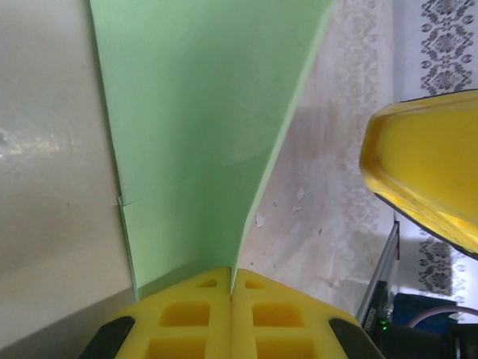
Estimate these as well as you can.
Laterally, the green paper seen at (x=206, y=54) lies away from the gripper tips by 0.8 centimeters left.
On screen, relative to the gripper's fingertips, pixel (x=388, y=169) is higher.
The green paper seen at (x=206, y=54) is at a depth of 9.2 centimeters.
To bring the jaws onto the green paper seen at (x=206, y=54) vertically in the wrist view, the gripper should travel 6.2 centimeters up.
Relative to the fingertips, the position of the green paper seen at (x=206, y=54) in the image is higher.
